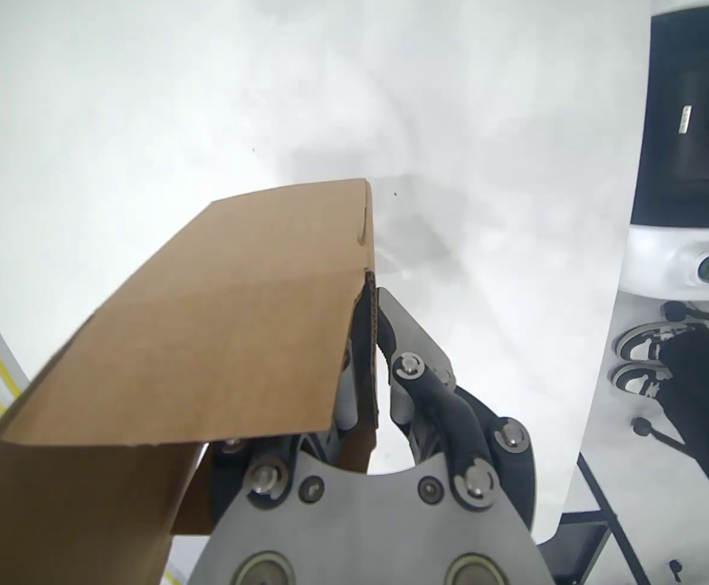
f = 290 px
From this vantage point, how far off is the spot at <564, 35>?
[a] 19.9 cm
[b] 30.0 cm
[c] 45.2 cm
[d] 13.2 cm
d
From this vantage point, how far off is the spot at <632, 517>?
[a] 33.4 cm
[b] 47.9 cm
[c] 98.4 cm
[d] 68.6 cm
c
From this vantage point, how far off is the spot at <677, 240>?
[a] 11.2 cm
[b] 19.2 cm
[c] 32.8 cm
c
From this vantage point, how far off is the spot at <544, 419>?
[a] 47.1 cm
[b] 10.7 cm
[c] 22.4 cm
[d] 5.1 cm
c
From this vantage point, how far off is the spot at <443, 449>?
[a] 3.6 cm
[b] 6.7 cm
b
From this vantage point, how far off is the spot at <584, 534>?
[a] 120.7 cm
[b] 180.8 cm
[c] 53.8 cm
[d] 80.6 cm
c
